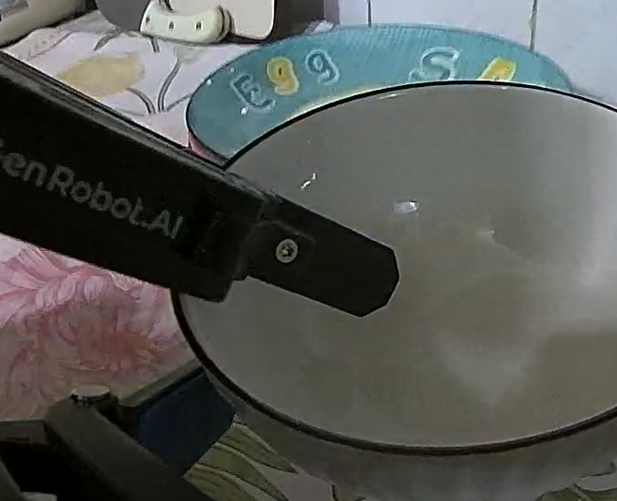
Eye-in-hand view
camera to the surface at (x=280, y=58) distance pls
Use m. 0.412
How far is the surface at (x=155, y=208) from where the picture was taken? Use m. 0.106
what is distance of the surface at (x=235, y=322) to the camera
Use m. 0.134
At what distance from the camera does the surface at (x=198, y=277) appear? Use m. 0.116
